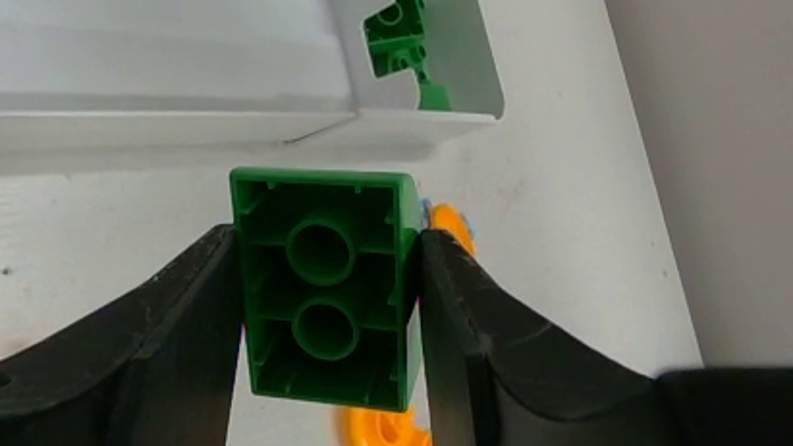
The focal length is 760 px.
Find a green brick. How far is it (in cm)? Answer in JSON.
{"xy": [327, 238], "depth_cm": 14.2}
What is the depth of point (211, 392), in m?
0.11
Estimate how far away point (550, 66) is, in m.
0.60
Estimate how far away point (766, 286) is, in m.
0.70
